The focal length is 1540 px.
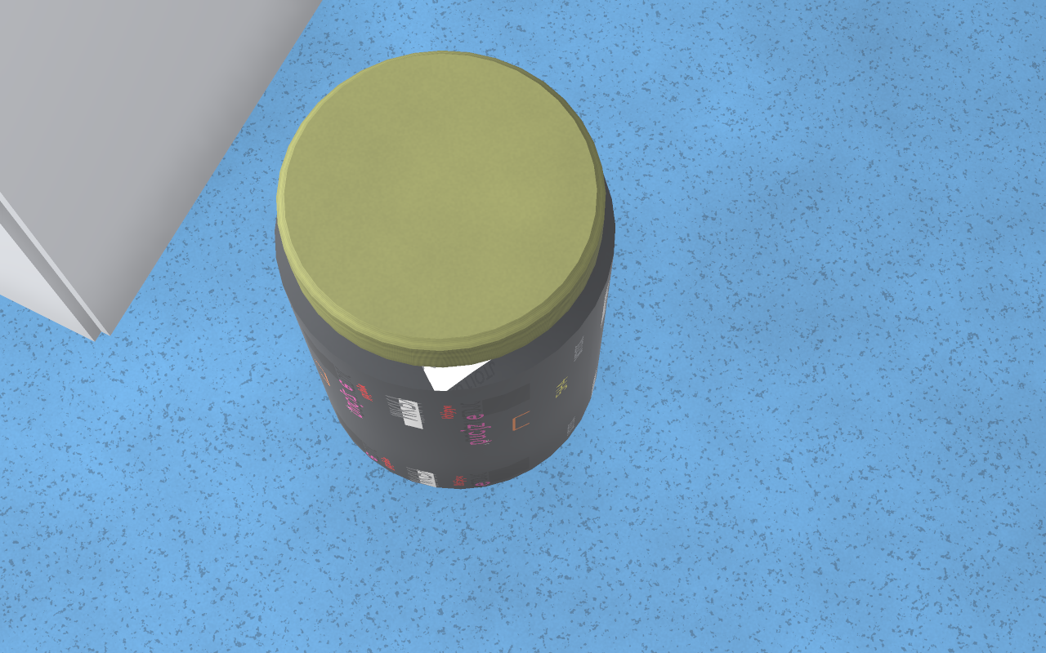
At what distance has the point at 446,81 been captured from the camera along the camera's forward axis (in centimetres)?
34.0

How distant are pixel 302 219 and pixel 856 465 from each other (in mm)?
183

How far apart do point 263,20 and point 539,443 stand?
14.9 centimetres

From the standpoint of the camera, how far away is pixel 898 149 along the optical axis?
46.2 centimetres

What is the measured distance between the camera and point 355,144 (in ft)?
1.097

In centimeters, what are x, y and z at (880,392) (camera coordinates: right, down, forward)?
(10.1, 1.9, 43.6)

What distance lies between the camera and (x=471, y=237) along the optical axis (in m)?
0.327

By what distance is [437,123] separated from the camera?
336 millimetres

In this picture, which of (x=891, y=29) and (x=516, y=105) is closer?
(x=516, y=105)

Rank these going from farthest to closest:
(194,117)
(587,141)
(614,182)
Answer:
(614,182)
(194,117)
(587,141)

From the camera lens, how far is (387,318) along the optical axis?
32.1cm

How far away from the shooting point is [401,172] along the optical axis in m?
0.332

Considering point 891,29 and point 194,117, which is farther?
point 891,29

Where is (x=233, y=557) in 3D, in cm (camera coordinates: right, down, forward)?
(-7.9, 6.3, 42.1)

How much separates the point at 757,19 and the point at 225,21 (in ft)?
0.540

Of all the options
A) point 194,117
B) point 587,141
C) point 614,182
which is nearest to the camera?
point 587,141

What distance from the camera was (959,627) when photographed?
41.4 cm

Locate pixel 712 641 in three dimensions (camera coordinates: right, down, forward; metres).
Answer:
(0.051, 0.085, 0.413)

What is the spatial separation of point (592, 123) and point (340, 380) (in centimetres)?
14.4

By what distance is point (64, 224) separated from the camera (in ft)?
1.265

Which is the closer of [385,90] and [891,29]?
[385,90]

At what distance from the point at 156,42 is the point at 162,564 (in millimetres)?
140

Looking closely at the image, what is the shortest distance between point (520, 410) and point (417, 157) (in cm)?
6.9
